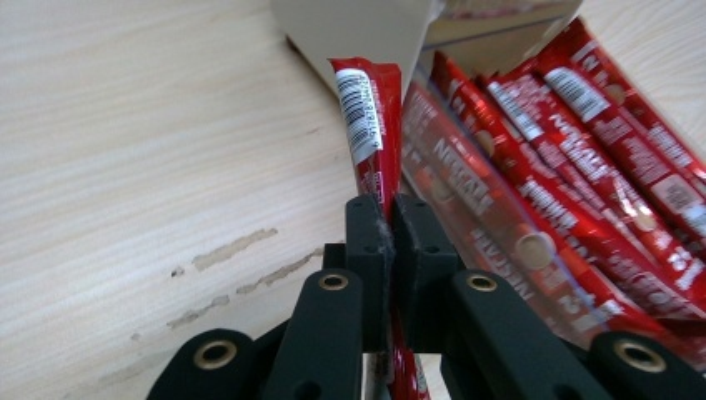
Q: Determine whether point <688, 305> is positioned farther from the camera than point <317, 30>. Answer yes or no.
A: no
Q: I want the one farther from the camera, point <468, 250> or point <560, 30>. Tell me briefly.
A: Point <560, 30> is more distant.
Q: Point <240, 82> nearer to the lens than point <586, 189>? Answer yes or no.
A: no
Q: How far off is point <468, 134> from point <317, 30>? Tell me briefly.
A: Best guess: 11.9 centimetres.
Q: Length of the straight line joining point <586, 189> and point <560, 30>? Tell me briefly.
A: The distance is about 11.2 centimetres.
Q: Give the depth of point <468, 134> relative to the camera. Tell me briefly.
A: Somewhere near 16.6 centimetres.
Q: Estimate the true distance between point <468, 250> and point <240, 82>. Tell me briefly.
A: Around 19.2 centimetres, point to point.
